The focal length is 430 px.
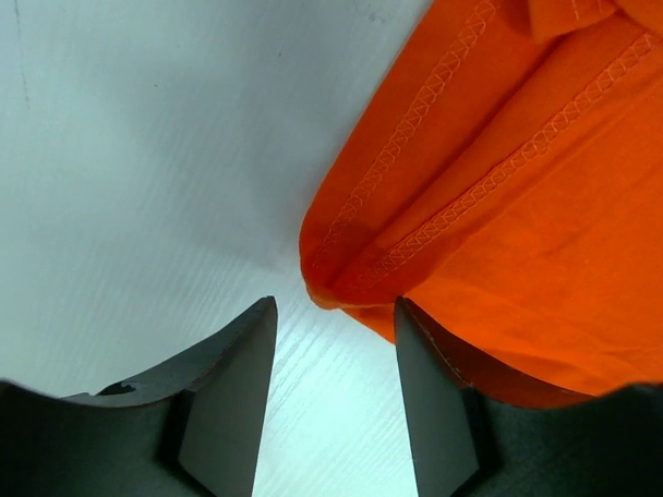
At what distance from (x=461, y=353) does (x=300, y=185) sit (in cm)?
7.9

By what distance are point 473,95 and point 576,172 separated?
4.4cm

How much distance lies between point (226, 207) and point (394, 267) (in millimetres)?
64

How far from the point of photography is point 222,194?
14.9cm

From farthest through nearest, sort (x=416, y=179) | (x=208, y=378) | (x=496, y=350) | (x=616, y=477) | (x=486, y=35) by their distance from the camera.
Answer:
(x=496, y=350) → (x=416, y=179) → (x=486, y=35) → (x=208, y=378) → (x=616, y=477)

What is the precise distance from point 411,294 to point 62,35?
14.1 centimetres

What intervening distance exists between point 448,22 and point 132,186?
0.375ft

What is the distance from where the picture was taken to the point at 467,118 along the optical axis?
132 mm

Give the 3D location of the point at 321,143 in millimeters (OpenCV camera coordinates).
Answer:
(-3, -34, 138)

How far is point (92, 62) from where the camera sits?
0.131 m

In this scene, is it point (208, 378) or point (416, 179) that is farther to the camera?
point (416, 179)

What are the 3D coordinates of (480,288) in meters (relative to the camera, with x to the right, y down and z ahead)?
(0.057, 0.015, 0.161)

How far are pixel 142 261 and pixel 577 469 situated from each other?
0.513 feet

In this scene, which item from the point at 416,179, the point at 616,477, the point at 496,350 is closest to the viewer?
the point at 616,477

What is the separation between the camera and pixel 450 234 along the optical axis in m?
0.150

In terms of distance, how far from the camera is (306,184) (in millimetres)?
145

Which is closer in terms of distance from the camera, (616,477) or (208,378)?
(616,477)

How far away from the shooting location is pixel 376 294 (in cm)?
16.0

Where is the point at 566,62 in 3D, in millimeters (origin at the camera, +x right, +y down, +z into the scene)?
(67, -53, 121)

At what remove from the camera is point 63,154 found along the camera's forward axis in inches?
5.73

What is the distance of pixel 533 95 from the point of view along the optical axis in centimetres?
12.7

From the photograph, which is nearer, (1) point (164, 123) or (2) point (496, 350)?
(1) point (164, 123)

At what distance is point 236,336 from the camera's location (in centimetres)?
10.5
